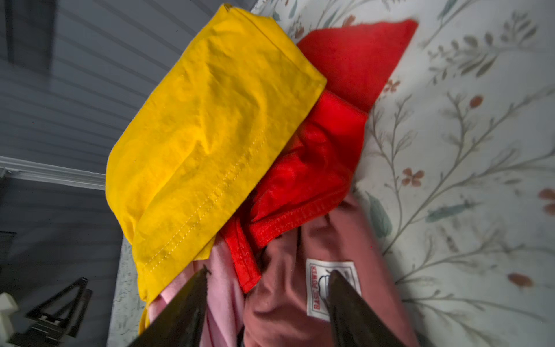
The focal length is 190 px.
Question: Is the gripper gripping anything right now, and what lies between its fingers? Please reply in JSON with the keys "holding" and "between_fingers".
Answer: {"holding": null, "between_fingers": "pinkish fabric"}

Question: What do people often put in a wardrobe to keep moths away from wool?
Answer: Cedar blocks or lavender sachets

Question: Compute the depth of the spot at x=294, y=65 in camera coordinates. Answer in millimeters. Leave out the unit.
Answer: 148

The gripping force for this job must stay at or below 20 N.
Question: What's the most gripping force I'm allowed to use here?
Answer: The gripping force can be at most 20 N.

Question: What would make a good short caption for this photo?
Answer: Colorful fabrics heaped on a floral print, seen from a gripper's viewpoint.

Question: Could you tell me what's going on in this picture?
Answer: Dark gripper fingers reach toward a loose pile of yellow, red and pinkish cloth lying on a floral-patterned surface, with a grey ribbed surface off to the left.

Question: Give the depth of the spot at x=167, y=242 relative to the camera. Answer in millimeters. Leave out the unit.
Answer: 142

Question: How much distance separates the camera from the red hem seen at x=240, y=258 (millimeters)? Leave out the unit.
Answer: 148

